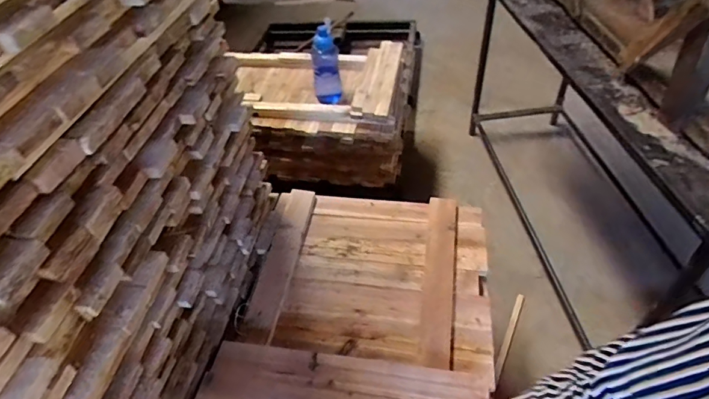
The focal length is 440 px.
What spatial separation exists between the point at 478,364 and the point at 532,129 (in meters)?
1.549

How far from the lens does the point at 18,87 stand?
1.428 feet

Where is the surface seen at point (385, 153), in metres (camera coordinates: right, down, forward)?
(0.111, -0.163, 1.562)

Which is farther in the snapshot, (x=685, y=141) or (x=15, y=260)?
(x=685, y=141)

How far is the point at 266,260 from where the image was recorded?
3.204ft

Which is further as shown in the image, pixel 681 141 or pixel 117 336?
pixel 681 141

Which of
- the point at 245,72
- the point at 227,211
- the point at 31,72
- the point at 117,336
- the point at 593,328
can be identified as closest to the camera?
the point at 31,72

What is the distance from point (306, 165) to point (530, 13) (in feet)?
3.016

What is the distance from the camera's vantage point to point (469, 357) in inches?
32.21

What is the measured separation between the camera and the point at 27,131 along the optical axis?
0.423 m

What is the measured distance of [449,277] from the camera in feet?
3.077

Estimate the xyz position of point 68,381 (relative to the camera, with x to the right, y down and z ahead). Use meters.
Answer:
(-0.323, 0.205, 0.493)

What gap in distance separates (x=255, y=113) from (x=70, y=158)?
1.158 metres

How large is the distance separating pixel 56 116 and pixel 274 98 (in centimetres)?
137.0

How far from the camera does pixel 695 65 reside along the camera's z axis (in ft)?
2.701

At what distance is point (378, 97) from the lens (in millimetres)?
1529

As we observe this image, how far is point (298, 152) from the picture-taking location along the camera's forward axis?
1.611 m

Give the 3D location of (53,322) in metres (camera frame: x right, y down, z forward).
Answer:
(-0.319, 0.131, 0.463)

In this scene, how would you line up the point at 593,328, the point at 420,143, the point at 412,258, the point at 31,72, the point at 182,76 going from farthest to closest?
the point at 420,143
the point at 593,328
the point at 412,258
the point at 182,76
the point at 31,72

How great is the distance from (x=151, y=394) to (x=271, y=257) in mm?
401

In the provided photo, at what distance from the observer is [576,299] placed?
4.908 feet

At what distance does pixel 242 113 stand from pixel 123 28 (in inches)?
13.78

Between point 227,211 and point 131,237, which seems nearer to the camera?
point 131,237
